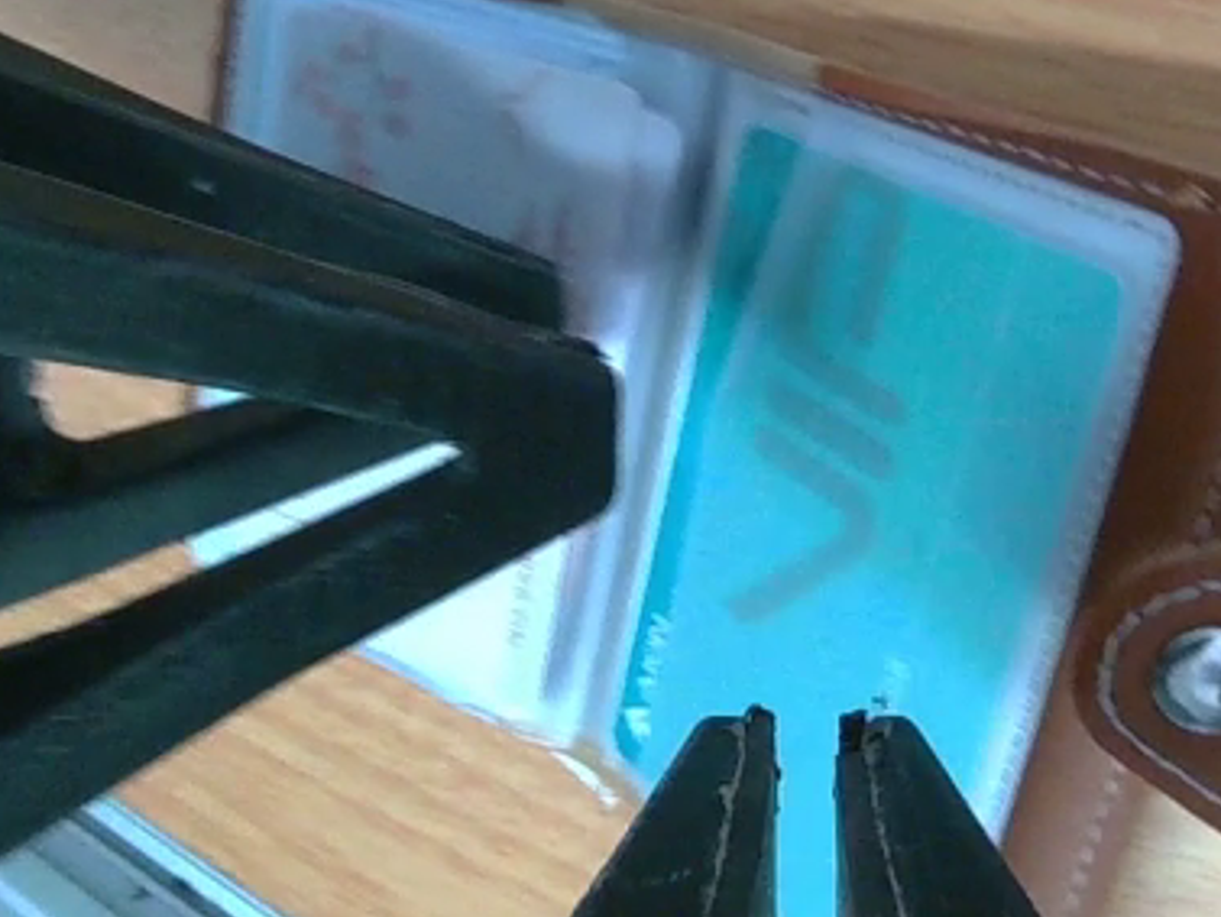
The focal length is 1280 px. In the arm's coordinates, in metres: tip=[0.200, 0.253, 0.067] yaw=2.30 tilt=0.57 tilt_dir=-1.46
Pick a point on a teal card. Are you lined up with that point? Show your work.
Teal card: pixel (905, 406)
Where the gripper would land: (1008, 600)
Offset right in the image ≈ -0.012 m
Offset up in the image ≈ 0.019 m
Image right, in the arm's axes = (cos(yaw), sin(yaw)) = (cos(2.30), sin(2.30)) = (-0.666, 0.746)
Image up, in the arm's axes = (-sin(yaw), cos(yaw)) = (-0.746, -0.666)
Move = offset right × image right + offset up × image up = -0.012 × (-0.666, 0.746) + 0.019 × (-0.746, -0.666) = (-0.006, -0.022) m
New position = tip + move = (0.200, 0.253) + (-0.006, -0.022) = (0.194, 0.231) m
Length of the move = √((-0.006)² + (-0.022)²) = 0.023 m
Lined up (within 0.02 m)? 0.023 ≥ 0.02, so no
